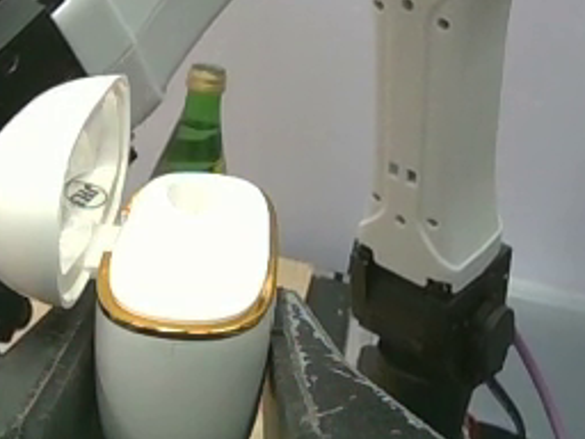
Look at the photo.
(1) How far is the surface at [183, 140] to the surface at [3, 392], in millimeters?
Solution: about 550 mm
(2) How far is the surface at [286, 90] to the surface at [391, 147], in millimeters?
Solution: about 363 mm
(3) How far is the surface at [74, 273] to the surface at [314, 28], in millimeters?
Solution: about 687 mm
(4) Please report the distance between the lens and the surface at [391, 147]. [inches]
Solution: about 17.6 in
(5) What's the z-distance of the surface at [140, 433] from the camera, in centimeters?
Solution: about 11.0 cm
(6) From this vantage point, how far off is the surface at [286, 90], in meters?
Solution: about 0.796 m
